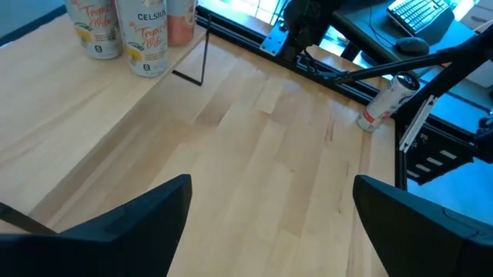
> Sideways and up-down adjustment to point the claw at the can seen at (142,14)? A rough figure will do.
135 mm left and 96 mm up
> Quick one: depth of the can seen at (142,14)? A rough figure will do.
289 mm
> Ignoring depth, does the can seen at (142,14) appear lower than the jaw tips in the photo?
no
